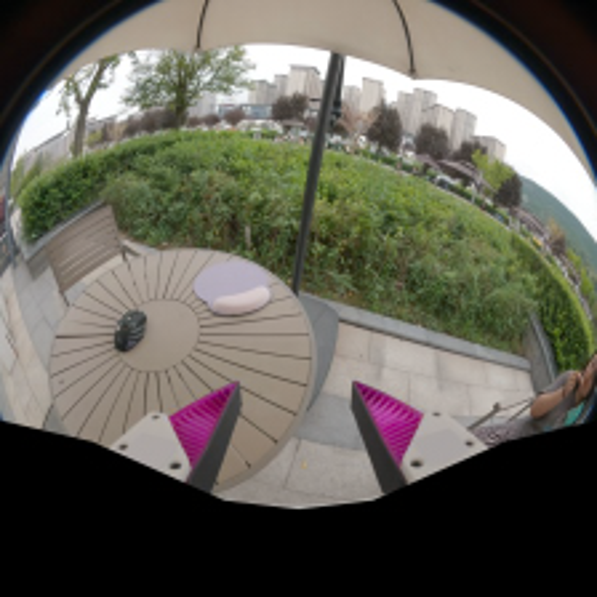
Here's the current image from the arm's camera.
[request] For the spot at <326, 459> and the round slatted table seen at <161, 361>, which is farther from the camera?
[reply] spot at <326, 459>
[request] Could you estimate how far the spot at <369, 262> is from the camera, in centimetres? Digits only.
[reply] 180
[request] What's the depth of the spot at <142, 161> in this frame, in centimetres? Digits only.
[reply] 210
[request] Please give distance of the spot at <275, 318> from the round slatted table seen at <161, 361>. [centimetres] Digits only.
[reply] 31
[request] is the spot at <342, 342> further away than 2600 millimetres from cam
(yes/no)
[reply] no
